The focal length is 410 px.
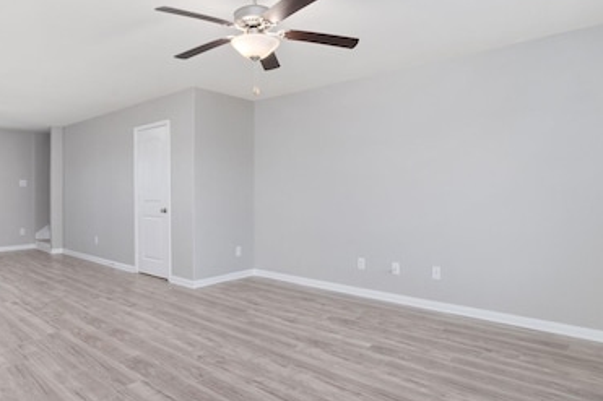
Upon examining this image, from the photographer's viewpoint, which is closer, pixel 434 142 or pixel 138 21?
pixel 138 21

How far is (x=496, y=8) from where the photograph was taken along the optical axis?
3074 mm

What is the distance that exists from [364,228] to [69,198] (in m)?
5.76

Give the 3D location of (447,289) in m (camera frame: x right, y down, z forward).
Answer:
(1.40, 0.88, 4.23)

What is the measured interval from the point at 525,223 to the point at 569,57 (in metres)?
1.40

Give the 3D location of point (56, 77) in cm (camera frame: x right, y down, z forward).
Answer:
(-275, -138, 424)

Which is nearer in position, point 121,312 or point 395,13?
point 395,13

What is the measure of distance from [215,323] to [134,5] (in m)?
2.68

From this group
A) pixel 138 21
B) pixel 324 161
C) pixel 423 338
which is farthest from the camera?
pixel 324 161

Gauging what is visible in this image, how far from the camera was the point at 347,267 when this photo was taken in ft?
16.2

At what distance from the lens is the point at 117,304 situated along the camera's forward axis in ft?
13.7

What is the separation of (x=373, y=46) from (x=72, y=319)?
3.74 m

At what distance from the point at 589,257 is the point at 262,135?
3.83 m

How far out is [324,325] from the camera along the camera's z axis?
12.2 feet

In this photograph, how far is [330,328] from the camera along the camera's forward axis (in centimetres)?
364

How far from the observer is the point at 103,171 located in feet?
21.2

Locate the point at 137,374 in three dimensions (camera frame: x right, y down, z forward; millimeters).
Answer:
(-1097, 1148, 2601)

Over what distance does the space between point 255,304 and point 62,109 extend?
4328 millimetres

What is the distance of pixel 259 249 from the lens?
228 inches

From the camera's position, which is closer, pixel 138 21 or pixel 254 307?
pixel 138 21

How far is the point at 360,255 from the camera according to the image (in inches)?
190

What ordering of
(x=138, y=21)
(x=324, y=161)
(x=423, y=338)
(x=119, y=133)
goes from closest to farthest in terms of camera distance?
(x=138, y=21) < (x=423, y=338) < (x=324, y=161) < (x=119, y=133)

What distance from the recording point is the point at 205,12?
2.86 meters
